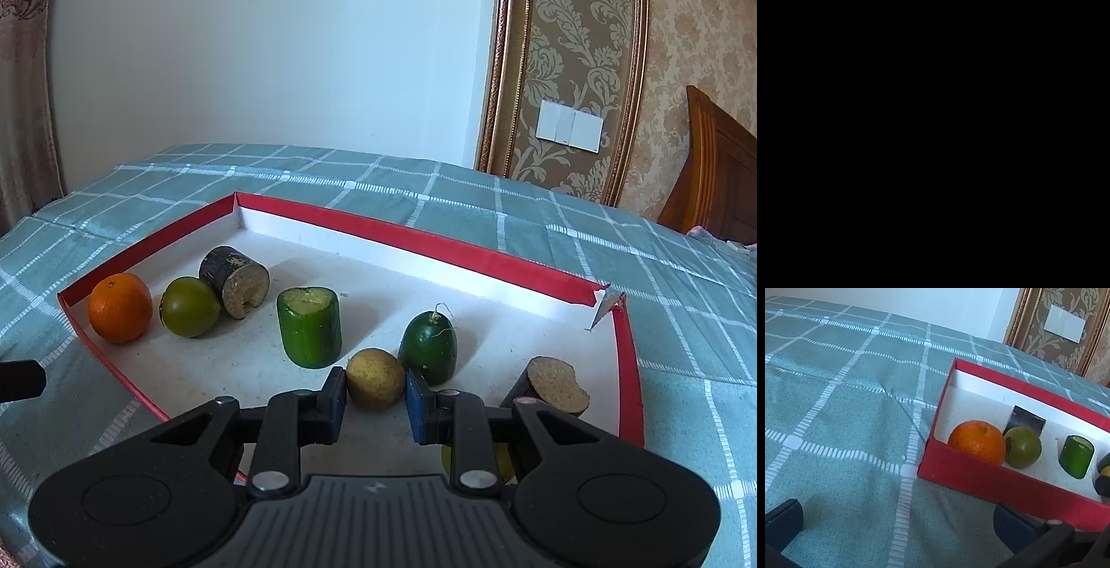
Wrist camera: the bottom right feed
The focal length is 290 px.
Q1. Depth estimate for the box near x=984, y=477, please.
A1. 187 mm

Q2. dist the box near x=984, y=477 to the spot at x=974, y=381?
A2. 180 mm

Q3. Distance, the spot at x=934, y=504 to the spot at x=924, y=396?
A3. 147 mm

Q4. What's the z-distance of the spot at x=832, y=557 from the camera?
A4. 128 mm

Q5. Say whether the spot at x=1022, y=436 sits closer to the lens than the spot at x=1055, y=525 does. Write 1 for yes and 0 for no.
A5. 0

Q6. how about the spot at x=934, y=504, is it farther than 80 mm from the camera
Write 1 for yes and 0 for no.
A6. 1

